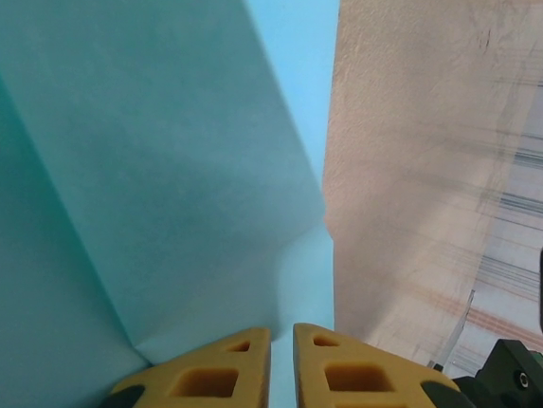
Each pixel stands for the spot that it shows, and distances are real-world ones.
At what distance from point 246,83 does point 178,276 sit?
0.039 metres

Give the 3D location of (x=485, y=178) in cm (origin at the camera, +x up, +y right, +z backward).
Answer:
(2.4, 20.8, -35.5)

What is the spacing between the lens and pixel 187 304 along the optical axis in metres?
0.073

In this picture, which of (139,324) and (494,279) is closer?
(139,324)

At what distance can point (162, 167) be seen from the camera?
2.38 inches

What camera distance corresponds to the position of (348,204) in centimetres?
12.2

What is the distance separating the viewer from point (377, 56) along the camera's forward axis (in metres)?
0.108

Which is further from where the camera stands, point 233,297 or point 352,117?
point 352,117

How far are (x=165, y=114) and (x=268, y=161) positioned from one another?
29mm

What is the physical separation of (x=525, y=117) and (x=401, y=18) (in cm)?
47.1

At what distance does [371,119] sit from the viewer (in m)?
0.117

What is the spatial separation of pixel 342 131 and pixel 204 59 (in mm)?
54

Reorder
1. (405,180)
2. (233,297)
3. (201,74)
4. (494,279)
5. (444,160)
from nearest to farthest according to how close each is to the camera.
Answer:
(201,74)
(233,297)
(405,180)
(444,160)
(494,279)

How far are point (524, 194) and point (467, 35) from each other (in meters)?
0.495

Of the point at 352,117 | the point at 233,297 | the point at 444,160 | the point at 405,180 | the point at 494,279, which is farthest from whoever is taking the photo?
the point at 494,279

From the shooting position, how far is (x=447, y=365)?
0.637 m

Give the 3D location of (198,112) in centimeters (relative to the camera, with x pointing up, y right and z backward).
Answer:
(1.6, -1.2, -6.3)

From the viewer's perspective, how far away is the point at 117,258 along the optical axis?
0.193ft

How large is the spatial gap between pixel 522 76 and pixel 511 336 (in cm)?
48.4

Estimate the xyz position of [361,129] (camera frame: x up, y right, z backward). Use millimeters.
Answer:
(23, 28, -114)

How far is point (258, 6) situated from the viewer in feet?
0.218

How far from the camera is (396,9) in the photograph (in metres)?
0.109

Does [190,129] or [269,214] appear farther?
[269,214]
